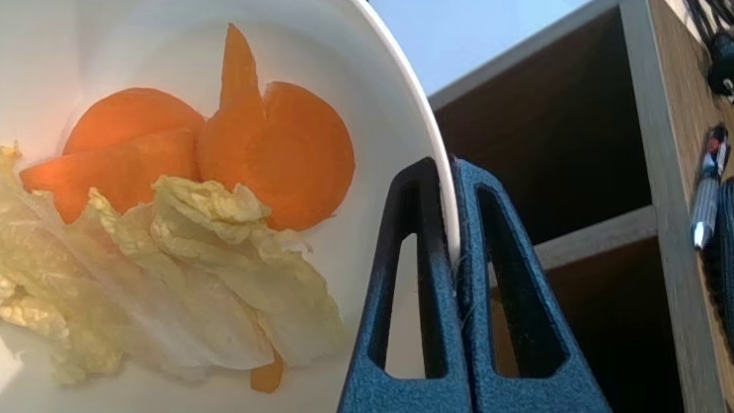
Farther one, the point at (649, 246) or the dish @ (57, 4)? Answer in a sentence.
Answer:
The point at (649, 246) is farther.
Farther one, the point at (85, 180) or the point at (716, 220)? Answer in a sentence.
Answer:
The point at (716, 220) is farther.
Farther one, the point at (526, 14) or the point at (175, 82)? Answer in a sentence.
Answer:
The point at (526, 14) is farther.
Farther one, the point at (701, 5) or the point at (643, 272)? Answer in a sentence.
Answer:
The point at (701, 5) is farther.
